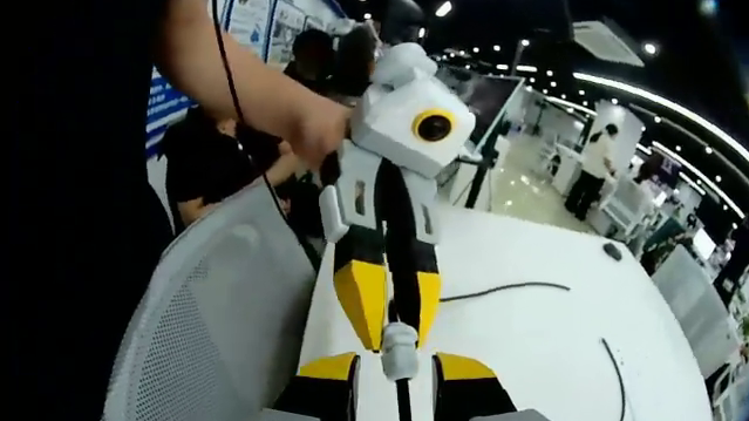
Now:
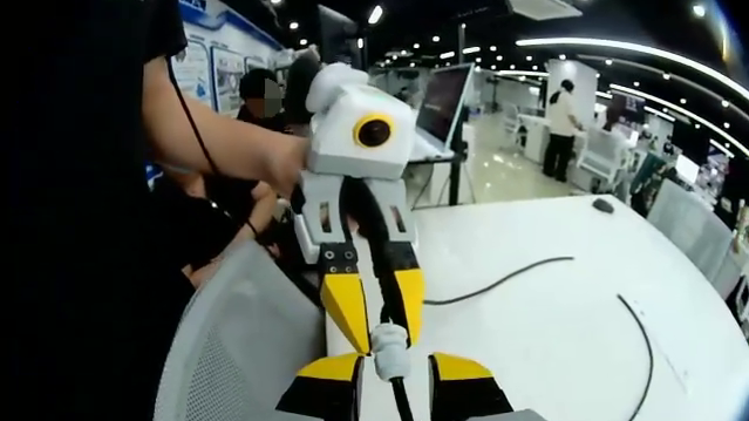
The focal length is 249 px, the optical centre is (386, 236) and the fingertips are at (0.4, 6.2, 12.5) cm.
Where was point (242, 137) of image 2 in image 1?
[281, 92]
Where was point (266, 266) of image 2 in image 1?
[272, 217]
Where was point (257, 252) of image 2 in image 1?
[265, 201]
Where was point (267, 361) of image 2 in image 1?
[251, 309]
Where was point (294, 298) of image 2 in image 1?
[293, 254]
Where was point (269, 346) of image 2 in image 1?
[255, 292]
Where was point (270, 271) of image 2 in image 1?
[275, 223]
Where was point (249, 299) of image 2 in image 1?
[247, 245]
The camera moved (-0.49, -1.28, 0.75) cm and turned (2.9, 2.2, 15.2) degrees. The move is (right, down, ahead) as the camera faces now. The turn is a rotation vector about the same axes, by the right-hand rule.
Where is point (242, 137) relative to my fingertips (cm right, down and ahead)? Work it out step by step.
In image 1: (281, 92)
Lens distortion: too large to triangulate
Depth ≈ 21.8 cm
Right of the camera ≈ -15.4 cm
Down from the camera ≈ -10.5 cm
From the fingertips = (right, down, depth) − fingertips = (-15.4, -10.5, 21.8) − (0.4, 6.2, 12.5) = (-15.8, -16.7, 9.3) cm
Would the fingertips close on that exact spot? no
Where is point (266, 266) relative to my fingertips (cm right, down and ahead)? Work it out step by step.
In image 1: (272, 217)
Lens distortion: small
With the camera's turn undone = (272, 217) rotated by (-2.9, -2.2, -15.2) degrees = (261, 262)
Parallax in x = 261 − 266 = -5 px, too small to triangulate
Depth ≈ 31.4 cm
Right of the camera ≈ -16.5 cm
Down from the camera ≈ 4.2 cm
From the fingertips = (right, down, depth) − fingertips = (-16.5, 4.2, 31.4) − (0.4, 6.2, 12.5) = (-16.9, -2.0, 18.9) cm
Would the fingertips close on that exact spot? no
